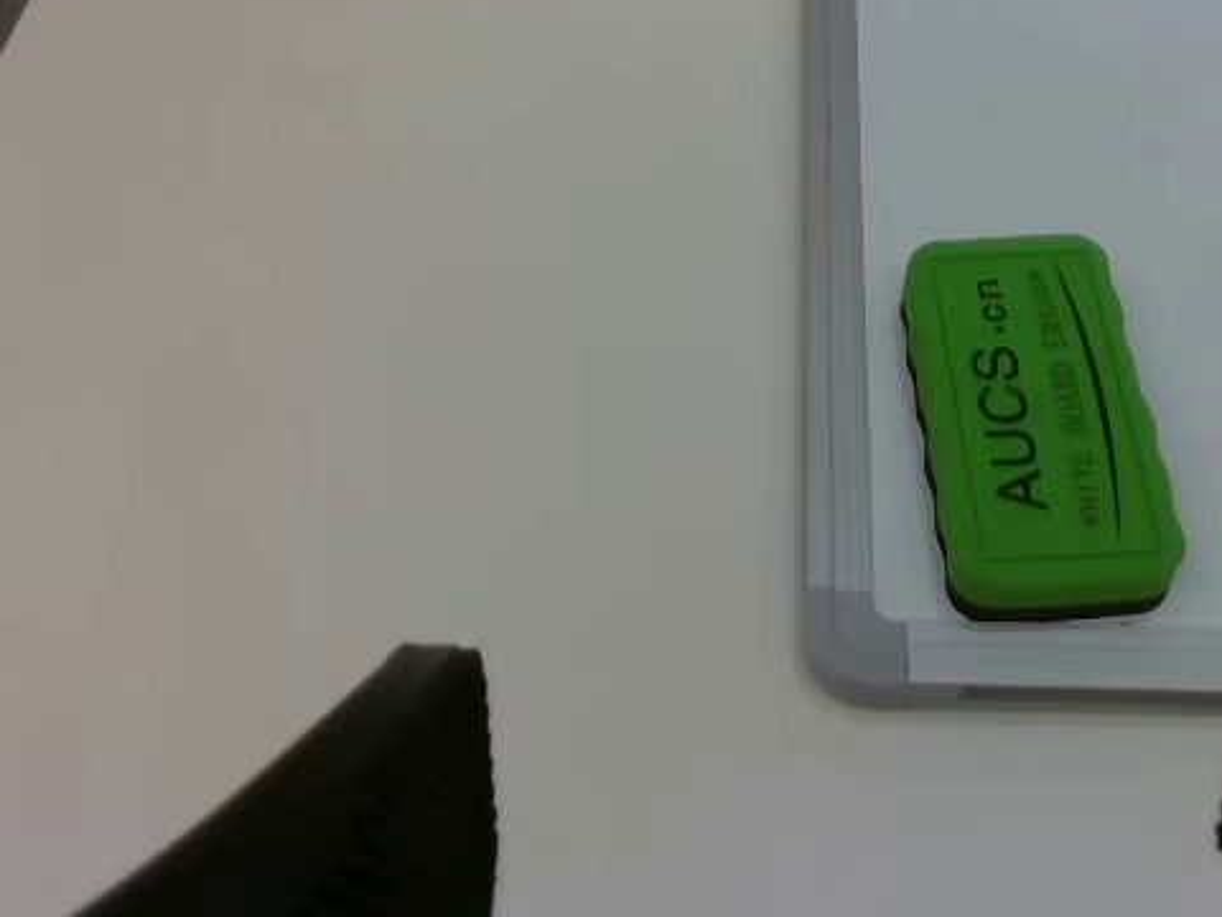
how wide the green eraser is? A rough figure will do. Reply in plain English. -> Maybe 0.06 m.
